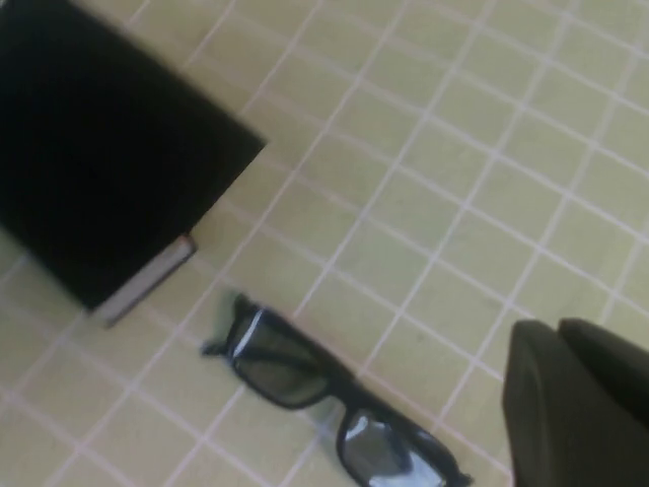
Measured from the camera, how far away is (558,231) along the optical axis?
376mm

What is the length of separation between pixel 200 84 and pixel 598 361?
0.34 m

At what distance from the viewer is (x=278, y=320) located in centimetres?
34.5

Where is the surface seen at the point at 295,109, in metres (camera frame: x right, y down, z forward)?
(-0.017, -0.095, 0.394)

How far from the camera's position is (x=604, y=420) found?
0.269 feet

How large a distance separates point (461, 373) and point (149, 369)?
173 mm

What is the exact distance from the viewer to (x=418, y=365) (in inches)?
13.63

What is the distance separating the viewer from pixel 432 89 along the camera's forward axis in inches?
15.91

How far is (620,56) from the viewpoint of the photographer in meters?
0.42

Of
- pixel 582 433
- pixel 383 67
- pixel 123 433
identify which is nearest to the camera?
pixel 582 433

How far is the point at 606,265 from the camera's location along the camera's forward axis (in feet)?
1.22

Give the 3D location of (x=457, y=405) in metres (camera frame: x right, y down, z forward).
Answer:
(0.075, 0.082, 0.341)

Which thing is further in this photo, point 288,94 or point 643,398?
point 288,94

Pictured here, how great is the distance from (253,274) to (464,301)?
124 millimetres

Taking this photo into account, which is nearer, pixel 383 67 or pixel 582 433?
pixel 582 433

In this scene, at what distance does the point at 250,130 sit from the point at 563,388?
0.994ft

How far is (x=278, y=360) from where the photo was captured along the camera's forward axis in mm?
340

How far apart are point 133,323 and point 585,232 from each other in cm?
27.2

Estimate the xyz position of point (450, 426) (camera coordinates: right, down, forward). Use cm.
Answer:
(7.0, 9.3, 33.8)

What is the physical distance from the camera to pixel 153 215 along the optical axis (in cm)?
32.6

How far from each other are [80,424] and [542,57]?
1.195 ft

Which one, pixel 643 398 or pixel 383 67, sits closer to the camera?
pixel 643 398

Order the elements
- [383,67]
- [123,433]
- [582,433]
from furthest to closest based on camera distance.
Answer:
[383,67]
[123,433]
[582,433]
